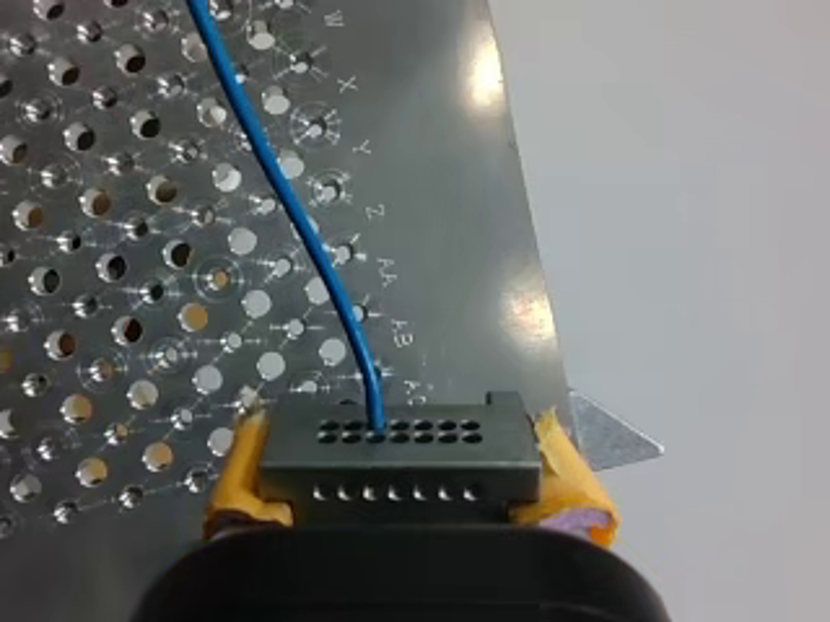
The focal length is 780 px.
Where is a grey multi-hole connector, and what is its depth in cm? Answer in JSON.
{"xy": [442, 470], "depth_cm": 11.9}
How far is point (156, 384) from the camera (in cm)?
24.3
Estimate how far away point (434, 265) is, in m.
0.250
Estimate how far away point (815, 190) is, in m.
0.286
